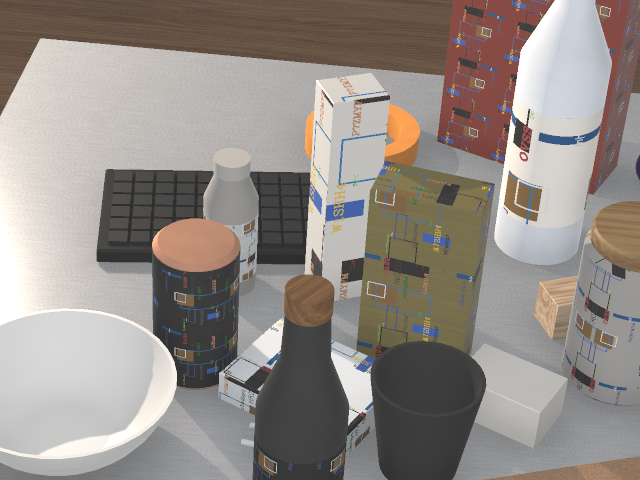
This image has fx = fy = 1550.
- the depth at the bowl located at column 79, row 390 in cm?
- around 119 cm
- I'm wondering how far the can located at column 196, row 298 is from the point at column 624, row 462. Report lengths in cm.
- around 33 cm
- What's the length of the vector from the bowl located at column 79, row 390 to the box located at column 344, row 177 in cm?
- around 27 cm
